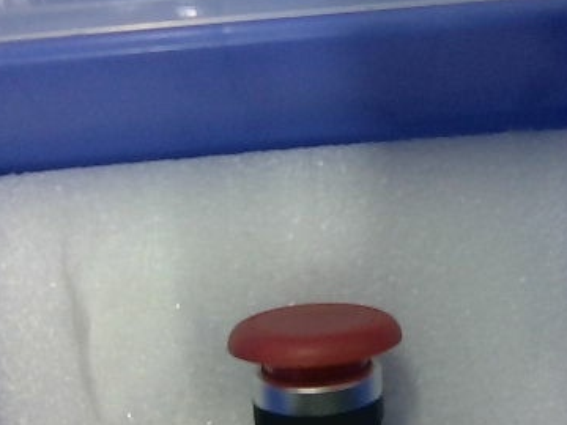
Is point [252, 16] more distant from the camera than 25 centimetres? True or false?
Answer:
False
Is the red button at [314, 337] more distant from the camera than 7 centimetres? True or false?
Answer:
True
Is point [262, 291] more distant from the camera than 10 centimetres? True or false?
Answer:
True
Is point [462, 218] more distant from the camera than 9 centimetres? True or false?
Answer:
True
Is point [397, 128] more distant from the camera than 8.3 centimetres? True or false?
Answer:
True
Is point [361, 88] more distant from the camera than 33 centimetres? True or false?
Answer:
False
